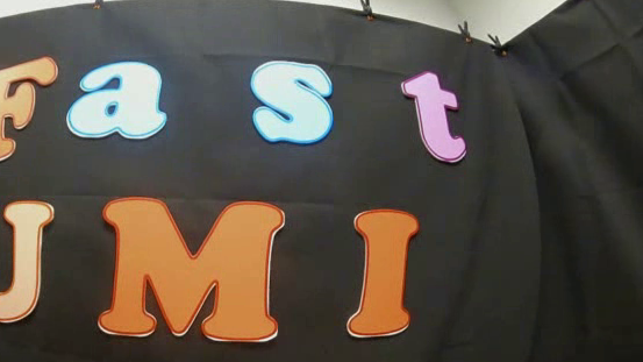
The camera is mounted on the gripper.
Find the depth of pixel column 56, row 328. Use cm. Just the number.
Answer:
57
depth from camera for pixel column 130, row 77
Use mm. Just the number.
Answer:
765
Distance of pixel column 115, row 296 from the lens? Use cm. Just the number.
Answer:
62
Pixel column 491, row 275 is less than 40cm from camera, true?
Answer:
no
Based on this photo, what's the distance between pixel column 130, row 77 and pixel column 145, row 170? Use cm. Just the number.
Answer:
27
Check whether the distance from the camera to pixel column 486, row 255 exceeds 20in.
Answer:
yes
